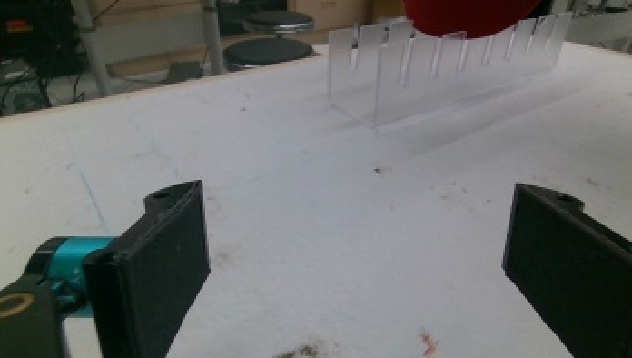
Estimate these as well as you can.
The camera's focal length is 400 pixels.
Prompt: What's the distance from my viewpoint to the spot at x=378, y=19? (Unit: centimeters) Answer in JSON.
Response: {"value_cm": 308.7}

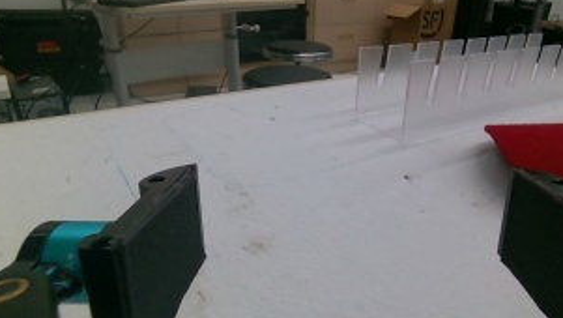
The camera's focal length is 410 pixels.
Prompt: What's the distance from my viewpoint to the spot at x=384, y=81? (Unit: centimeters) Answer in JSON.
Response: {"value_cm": 39.1}

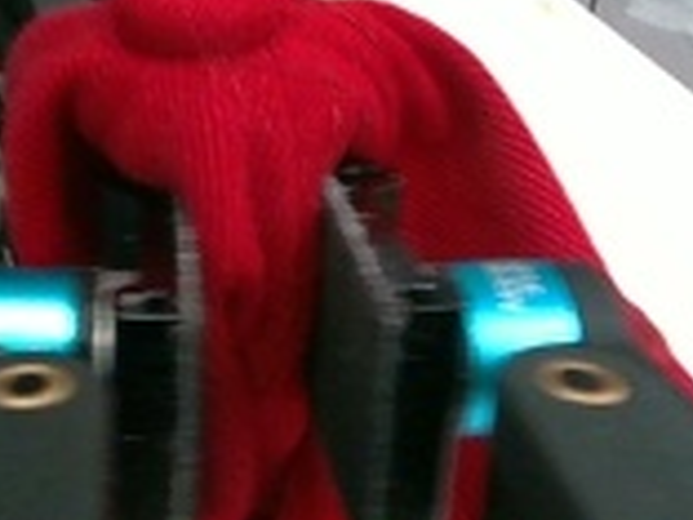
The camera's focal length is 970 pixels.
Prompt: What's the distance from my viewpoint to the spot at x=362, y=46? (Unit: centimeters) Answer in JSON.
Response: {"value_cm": 10.0}

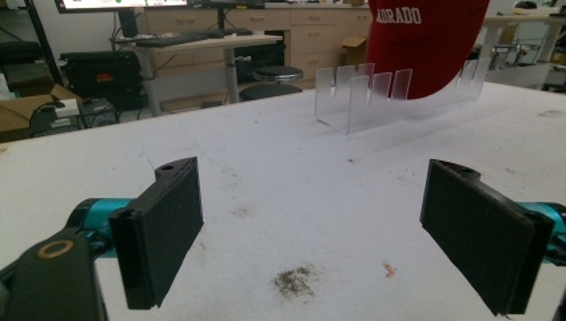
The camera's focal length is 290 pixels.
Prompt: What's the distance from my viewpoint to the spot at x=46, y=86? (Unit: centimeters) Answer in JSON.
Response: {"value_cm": 223.1}

